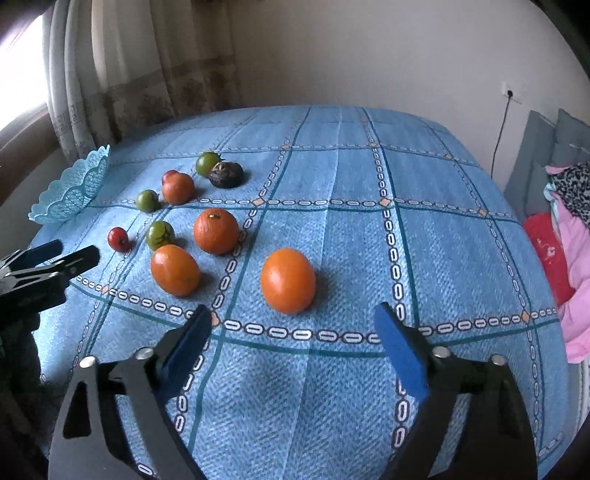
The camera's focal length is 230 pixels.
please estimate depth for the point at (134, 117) 48.7 centimetres.
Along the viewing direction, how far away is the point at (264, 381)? 11.5 centimetres.
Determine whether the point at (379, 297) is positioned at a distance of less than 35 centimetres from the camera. Yes.
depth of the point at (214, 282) 16.6 centimetres.
